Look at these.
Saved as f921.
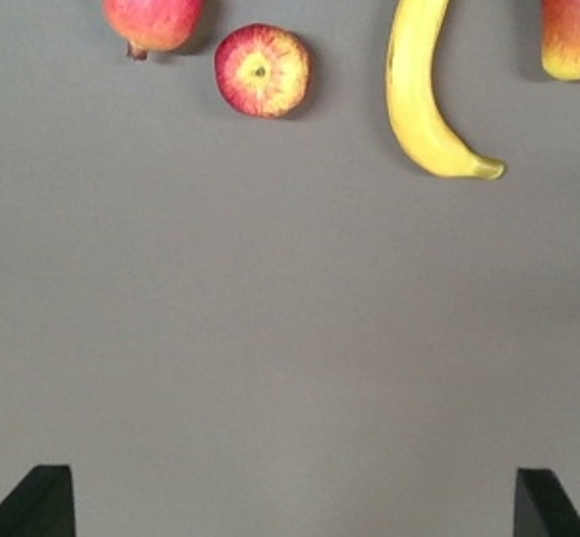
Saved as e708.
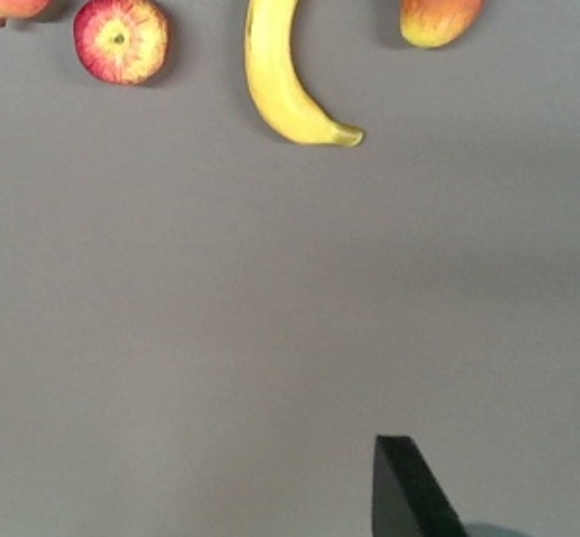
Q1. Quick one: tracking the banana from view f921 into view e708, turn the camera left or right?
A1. Left.

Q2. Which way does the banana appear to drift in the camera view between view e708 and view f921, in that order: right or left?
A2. Right.

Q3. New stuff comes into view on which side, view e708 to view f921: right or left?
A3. Left.

